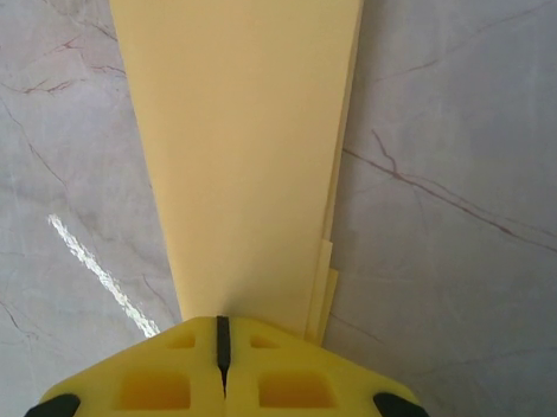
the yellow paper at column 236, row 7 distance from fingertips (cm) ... 6.4
